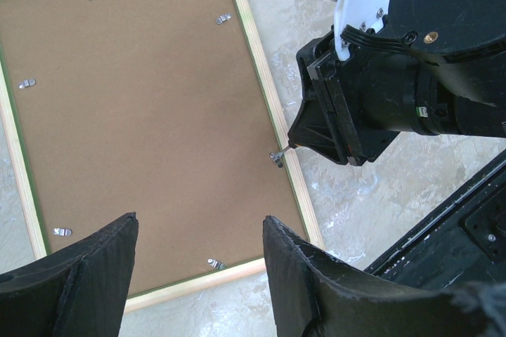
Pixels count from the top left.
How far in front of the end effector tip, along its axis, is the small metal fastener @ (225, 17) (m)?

0.335 meters.

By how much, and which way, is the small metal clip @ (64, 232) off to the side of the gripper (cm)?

Left by 17.6 centimeters.

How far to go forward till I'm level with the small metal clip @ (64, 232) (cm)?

10.6 centimeters.

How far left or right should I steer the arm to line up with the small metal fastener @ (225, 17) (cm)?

Right by 2.1 centimeters.

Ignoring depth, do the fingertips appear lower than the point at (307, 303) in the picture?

No.

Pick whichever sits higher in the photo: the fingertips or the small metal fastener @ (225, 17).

The small metal fastener @ (225, 17).

